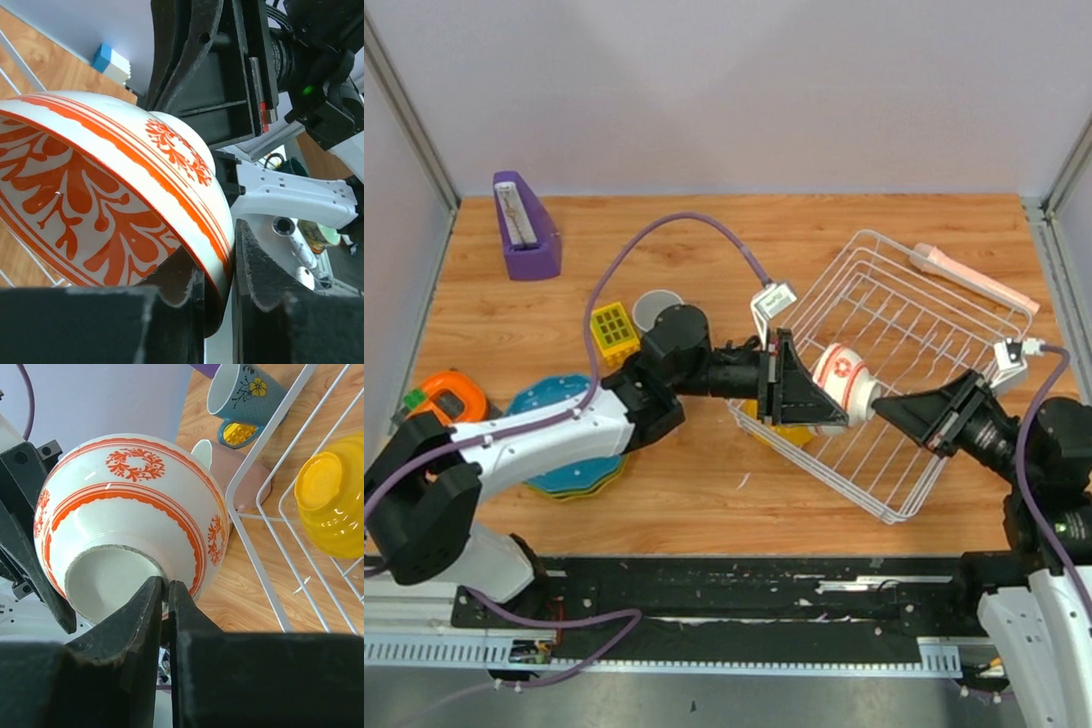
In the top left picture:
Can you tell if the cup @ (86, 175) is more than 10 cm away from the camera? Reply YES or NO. YES
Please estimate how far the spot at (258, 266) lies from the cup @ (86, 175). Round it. 10 cm
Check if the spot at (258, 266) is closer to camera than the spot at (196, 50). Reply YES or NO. YES
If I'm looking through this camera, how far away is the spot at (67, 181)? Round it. 16 cm
